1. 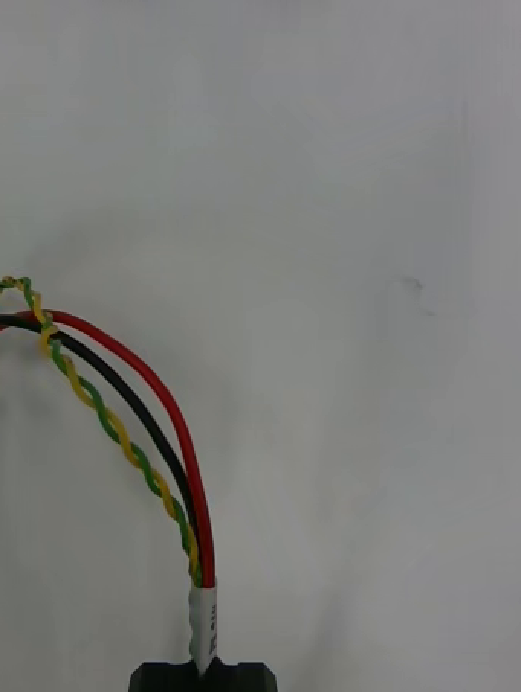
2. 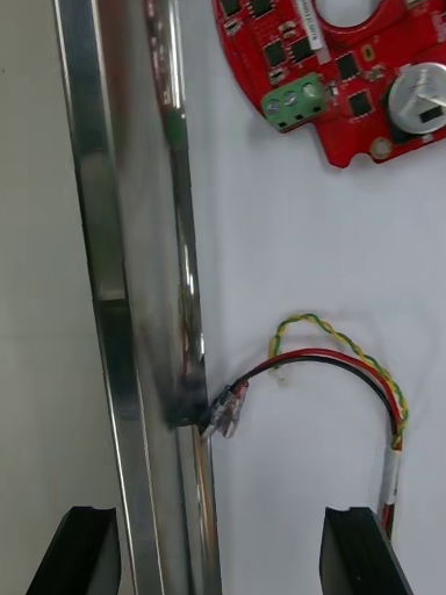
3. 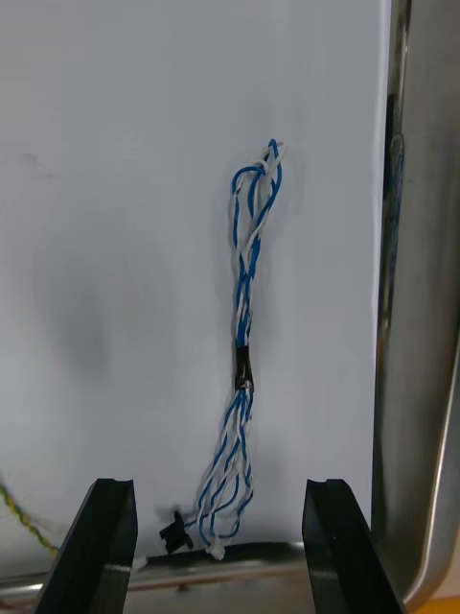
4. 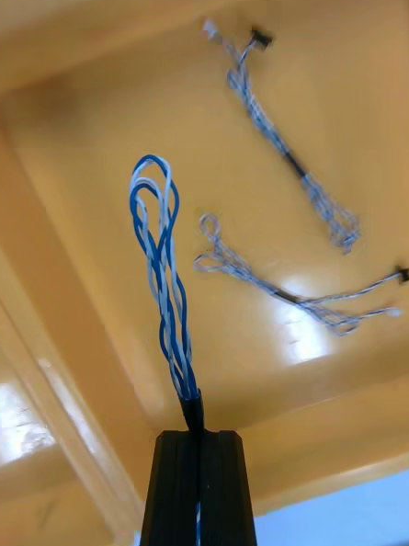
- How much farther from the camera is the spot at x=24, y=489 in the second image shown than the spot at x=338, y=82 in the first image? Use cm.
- 8 centimeters
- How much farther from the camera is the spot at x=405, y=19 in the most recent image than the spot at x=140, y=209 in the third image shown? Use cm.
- 11 centimeters
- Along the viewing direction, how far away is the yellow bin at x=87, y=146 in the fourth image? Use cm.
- around 24 centimeters
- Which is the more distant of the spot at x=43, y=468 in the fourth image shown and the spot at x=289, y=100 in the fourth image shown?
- the spot at x=43, y=468 in the fourth image shown
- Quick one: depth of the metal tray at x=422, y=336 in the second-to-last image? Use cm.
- around 11 centimeters
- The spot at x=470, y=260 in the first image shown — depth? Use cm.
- around 11 centimeters
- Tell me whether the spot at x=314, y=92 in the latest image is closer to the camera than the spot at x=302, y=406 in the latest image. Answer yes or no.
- yes
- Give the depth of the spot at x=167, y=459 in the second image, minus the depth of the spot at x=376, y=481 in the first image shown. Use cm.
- 3 centimeters
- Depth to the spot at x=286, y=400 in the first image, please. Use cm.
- around 12 centimeters
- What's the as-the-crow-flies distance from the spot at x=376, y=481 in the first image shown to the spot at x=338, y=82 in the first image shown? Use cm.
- around 8 centimeters
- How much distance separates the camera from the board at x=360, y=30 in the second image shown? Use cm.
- around 12 centimeters
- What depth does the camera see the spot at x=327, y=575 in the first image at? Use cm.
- around 13 centimeters
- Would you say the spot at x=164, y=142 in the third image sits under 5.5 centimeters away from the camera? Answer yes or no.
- no
